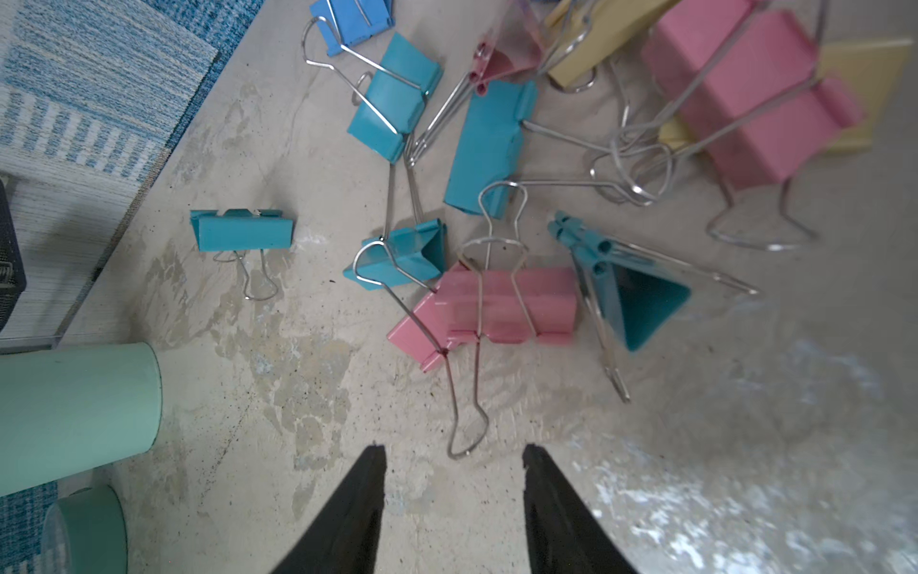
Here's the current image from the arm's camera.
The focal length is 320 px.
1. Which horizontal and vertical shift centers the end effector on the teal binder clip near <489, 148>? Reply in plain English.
0.5 inches to the right and 3.0 inches up to line up with the teal binder clip near <489, 148>.
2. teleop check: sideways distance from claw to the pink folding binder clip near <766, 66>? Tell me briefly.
Probably 3.2 inches to the right.
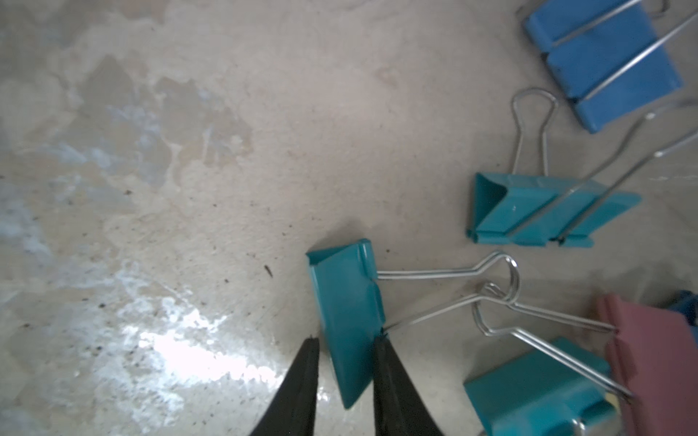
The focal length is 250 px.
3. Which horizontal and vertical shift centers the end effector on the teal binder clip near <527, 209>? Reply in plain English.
2.6 inches to the right and 2.0 inches up to line up with the teal binder clip near <527, 209>.
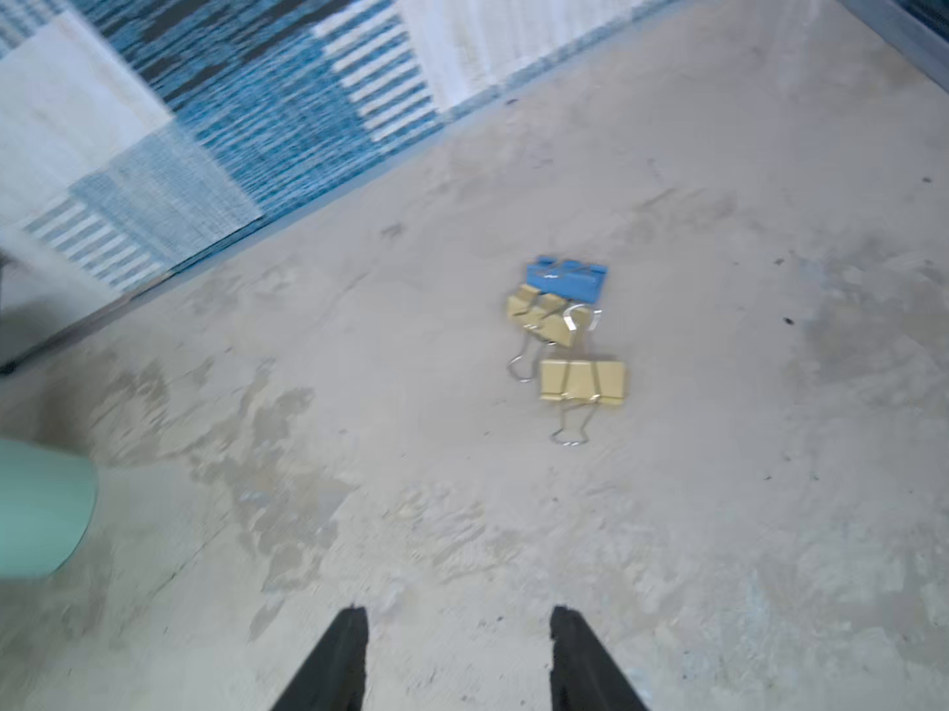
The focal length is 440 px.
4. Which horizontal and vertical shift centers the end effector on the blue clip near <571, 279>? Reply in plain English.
3.0 inches to the right and 0.6 inches up to line up with the blue clip near <571, 279>.
